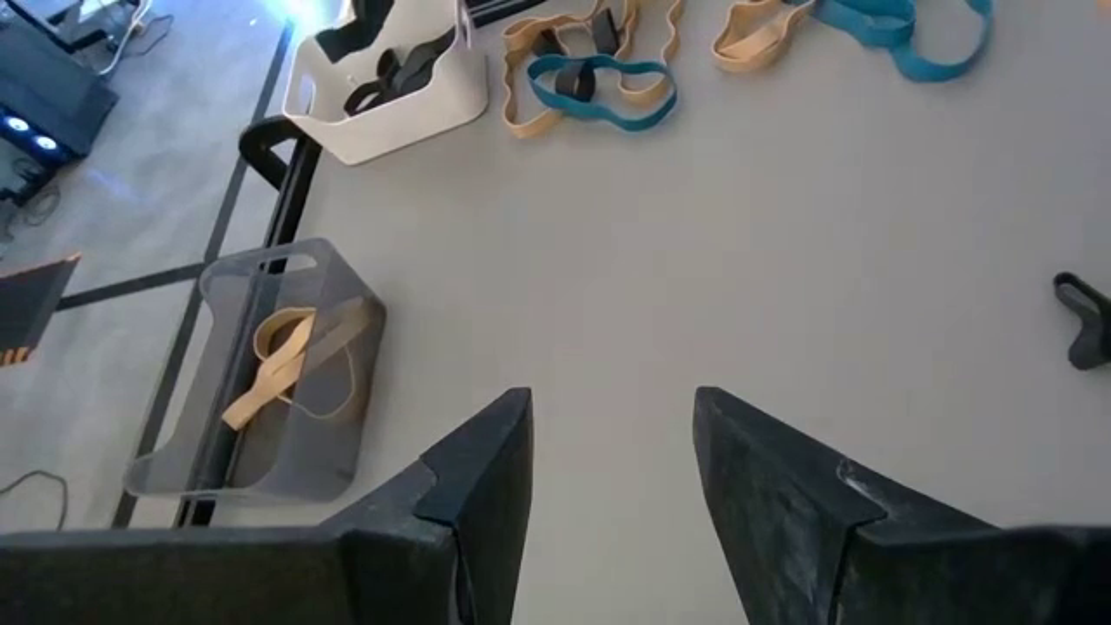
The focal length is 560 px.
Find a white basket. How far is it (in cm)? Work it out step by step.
Pixel: (365, 136)
Opposite edges: (287, 116), (472, 46)
Size in the image = sqrt((472 - 287)^2 + (116 - 46)^2) = 198 px
Real size ≈ 19.9 cm
Depth = focal length * real size / size in the image = 560 * 19.9 / 198 = 56.3 cm
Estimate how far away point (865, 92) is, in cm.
42.9
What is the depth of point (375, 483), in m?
0.41
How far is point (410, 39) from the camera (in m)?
0.61
